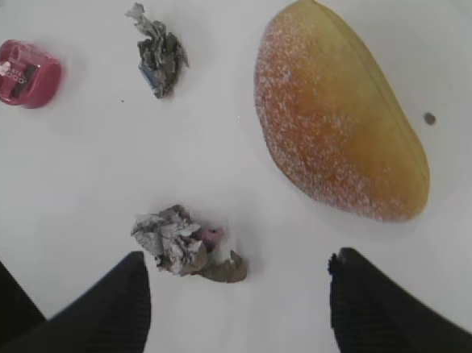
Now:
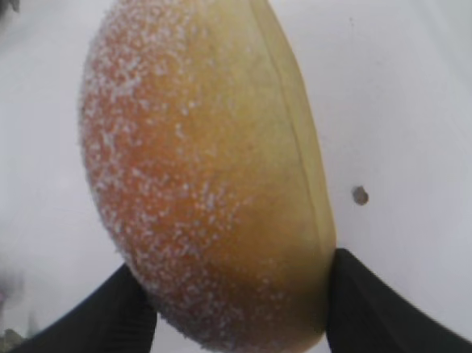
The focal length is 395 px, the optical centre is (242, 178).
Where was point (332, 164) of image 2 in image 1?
[405, 103]
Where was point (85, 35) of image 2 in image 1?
[229, 70]
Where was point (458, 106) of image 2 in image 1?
out of view
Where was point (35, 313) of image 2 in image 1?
[240, 240]
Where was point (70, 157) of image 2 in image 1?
[237, 145]
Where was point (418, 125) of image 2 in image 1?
[457, 62]
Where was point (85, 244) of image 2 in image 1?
[258, 195]
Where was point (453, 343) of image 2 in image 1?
on the gripper
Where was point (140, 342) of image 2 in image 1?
on the gripper
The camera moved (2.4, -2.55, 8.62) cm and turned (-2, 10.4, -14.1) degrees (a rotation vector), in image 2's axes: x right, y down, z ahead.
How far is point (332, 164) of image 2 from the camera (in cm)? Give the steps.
In image 1: (405, 103)
Lens distortion: small
Without the rotation = (405, 103) rotated by (2, -10.4, 14.1) degrees = (341, 125)
Parallax in y = 125 − 164 = -39 px
Pixels from centre = 125 − 178 = -53 px
Depth = (focal length × move down − pixels from centre × move ahead) / parallax = (395 × (-2.55) − (-53) × 8.62) / (-39) = (-1007.25 − (-456.86)) / (-39) = -550.39 / (-39) = 14.1 cm
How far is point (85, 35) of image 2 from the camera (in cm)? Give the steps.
In image 1: (229, 70)
Lens distortion: small
Without the rotation = (229, 70) rotated by (2, -10.4, 14.1) degrees = (186, 44)
Parallax in x = 186 − 85 = 101 px
Pixels from centre = 186 − 242 = -56 px
Depth = (focal length × move right − pixels from centre × move ahead) / parallax = (395 × 2.4 − (-56) × 8.62) / 101 = (948 − (-482.72)) / 101 = 1430.72 / 101 = 14.2 cm
